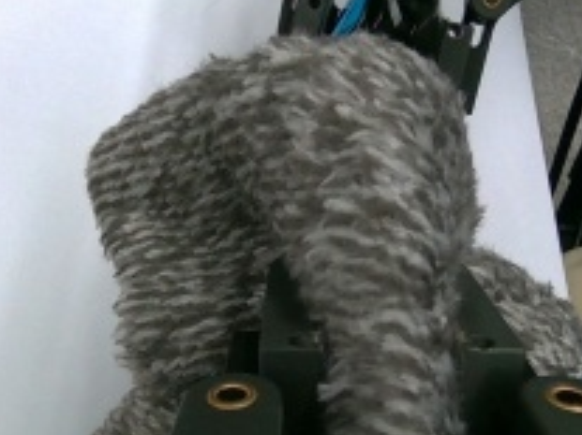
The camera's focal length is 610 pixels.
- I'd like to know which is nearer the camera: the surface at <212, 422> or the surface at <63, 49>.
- The surface at <212, 422>.
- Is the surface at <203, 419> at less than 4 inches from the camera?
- Yes.
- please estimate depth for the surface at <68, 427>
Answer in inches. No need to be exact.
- 8 inches.
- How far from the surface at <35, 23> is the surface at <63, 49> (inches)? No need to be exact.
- 1 inch.
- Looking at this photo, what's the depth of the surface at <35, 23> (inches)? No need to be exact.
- 12 inches.
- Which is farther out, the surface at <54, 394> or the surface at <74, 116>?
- The surface at <74, 116>.
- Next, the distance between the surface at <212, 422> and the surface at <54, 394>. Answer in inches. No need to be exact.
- 7 inches.
